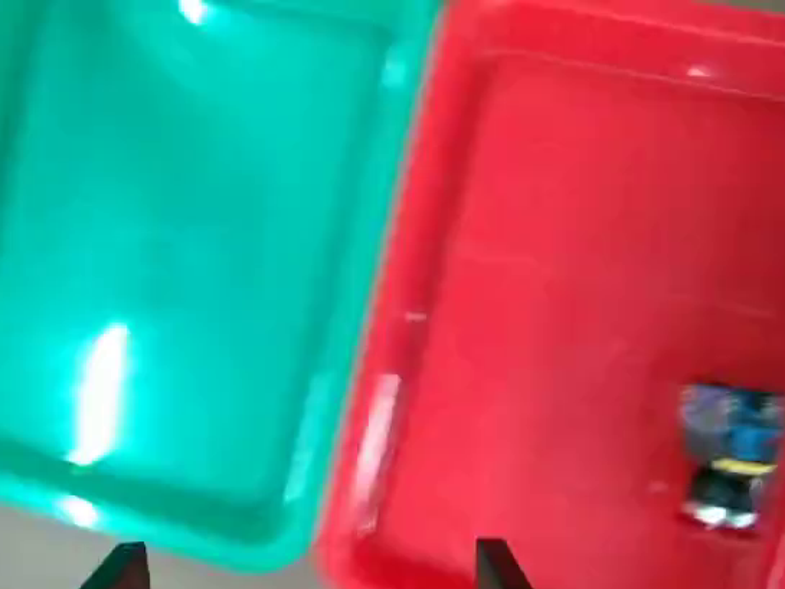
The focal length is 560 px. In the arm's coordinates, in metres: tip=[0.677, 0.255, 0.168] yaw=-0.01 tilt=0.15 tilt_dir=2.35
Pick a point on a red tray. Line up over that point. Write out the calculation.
Red tray: at (597, 255)
Going straight down, the gripper lands at: (359, 451)
Offset right in the image ≈ 0.126 m
Offset up in the image ≈ 0.102 m
Image right, in the arm's axes = (cos(yaw), sin(yaw)) = (cos(-0.01), sin(-0.01)) = (1.000, -0.010)
Image up, in the arm's axes = (-sin(yaw), cos(yaw)) = (0.010, 1.000)
Move = offset right * image right + offset up * image up = 0.126 * (1.000, -0.010) + 0.102 * (0.010, 1.000) = (0.127, 0.101) m
Goal = tip + move = (0.677, 0.255) + (0.127, 0.101) = (0.804, 0.356) m
Distance to move = sqrt(0.127^2 + 0.101^2) = 0.162 m
Already lined up (within 0.02 m)? 0.162 >= 0.02, so no
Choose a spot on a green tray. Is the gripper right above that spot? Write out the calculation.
Green tray: at (149, 226)
Going straight down, the gripper lands at: (359, 451)
Offset right in the image ≈ -0.125 m
Offset up in the image ≈ 0.125 m
Image right, in the arm's axes = (cos(yaw), sin(yaw)) = (cos(-0.01), sin(-0.01)) = (1.000, -0.010)
Image up, in the arm's axes = (-sin(yaw), cos(yaw)) = (0.010, 1.000)
Move = offset right * image right + offset up * image up = -0.125 * (1.000, -0.010) + 0.125 * (0.010, 1.000) = (-0.124, 0.126) m
Goal = tip + move = (0.677, 0.255) + (-0.124, 0.126) = (0.553, 0.381) m
Distance to move = sqrt((-0.124)^2 + 0.126^2) = 0.177 m
Lined up (within 0.02 m)? 0.177 >= 0.02, so no
